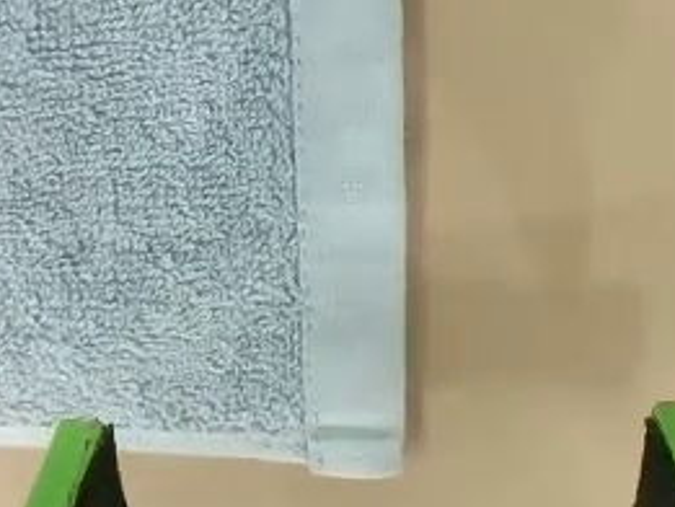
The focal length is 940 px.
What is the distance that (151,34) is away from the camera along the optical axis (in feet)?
0.488

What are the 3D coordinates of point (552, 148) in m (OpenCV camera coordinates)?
(0.035, -0.017, 0.152)

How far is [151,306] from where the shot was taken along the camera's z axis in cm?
17.0

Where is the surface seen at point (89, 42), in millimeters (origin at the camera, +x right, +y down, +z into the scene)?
(-42, -34, 150)

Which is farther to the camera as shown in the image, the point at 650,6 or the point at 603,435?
the point at 603,435

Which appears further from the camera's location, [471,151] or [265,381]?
[265,381]

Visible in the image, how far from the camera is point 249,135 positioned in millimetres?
155

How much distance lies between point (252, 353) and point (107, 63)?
5.9 cm

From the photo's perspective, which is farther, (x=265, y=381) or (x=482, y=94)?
(x=265, y=381)

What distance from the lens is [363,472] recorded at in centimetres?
18.3

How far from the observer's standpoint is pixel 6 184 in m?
0.162

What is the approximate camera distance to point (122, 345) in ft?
0.571

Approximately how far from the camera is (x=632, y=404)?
0.172 m

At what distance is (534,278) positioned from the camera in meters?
0.162

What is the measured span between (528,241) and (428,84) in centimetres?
3.3

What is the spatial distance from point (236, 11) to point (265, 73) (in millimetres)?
11

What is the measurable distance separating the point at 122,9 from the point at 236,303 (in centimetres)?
5.6

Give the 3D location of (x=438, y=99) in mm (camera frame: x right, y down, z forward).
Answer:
(16, -25, 150)

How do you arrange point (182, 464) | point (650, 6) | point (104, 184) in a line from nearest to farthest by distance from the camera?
point (650, 6) < point (104, 184) < point (182, 464)

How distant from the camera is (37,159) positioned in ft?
0.524

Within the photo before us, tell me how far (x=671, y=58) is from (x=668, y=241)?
33mm

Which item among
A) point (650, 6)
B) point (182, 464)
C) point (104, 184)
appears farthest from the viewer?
point (182, 464)
